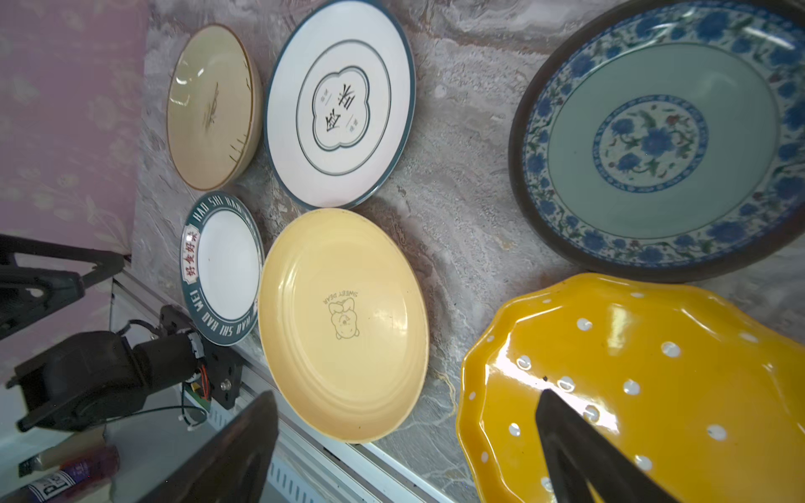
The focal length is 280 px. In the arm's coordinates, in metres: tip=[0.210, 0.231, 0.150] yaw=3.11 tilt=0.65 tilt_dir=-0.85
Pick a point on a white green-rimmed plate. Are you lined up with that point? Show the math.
White green-rimmed plate: pixel (222, 245)
Where the gripper would land if lowered straight down: (487, 311)
Offset right in the image ≈ -0.342 m
Offset up in the image ≈ 0.049 m
Image right, in the arm's axes = (cos(yaw), sin(yaw)) = (cos(3.11), sin(3.11)) = (-1.000, 0.032)
Image up, in the arm's axes = (-sin(yaw), cos(yaw)) = (-0.032, -1.000)
Move = offset right × image right + offset up × image up = -0.342 × (-1.000, 0.032) + 0.049 × (-0.032, -1.000) = (0.340, -0.060) m
Target = tip + move = (0.210, 0.231) + (0.340, -0.060) = (0.550, 0.171) m
Length of the move = √(0.340² + (-0.060)²) = 0.345 m
Lined up (within 0.02 m)? 0.345 ≥ 0.02, so no
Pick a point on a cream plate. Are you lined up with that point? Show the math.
Cream plate: pixel (342, 311)
Where the gripper would land if lowered straight down: (487, 311)
Offset right in the image ≈ -0.143 m
Offset up in the image ≈ -0.014 m
Image right, in the arm's axes = (cos(yaw), sin(yaw)) = (cos(3.11), sin(3.11)) = (-1.000, 0.032)
Image up, in the arm's axes = (-sin(yaw), cos(yaw)) = (-0.032, -1.000)
Move = offset right × image right + offset up × image up = -0.143 × (-1.000, 0.032) + (-0.014) × (-0.032, -1.000) = (0.143, 0.009) m
Target = tip + move = (0.210, 0.231) + (0.143, 0.009) = (0.353, 0.240) m
Length of the move = √(0.143² + 0.009²) = 0.143 m
Lined up (within 0.02 m)? 0.143 ≥ 0.02, so no
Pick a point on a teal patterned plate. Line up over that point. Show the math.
Teal patterned plate: pixel (658, 138)
Where the gripper would land if lowered straight down: (487, 311)
Offset right in the image ≈ 0.102 m
Offset up in the image ≈ 0.108 m
Image right, in the arm's axes = (cos(yaw), sin(yaw)) = (cos(3.11), sin(3.11)) = (-1.000, 0.032)
Image up, in the arm's axes = (-sin(yaw), cos(yaw)) = (-0.032, -1.000)
Move = offset right × image right + offset up × image up = 0.102 × (-1.000, 0.032) + 0.108 × (-0.032, -1.000) = (-0.105, -0.105) m
Target = tip + move = (0.210, 0.231) + (-0.105, -0.105) = (0.105, 0.126) m
Length of the move = √((-0.105)² + (-0.105)²) = 0.148 m
Lined up before the move (within 0.02 m)? 0.148 ≥ 0.02, so no
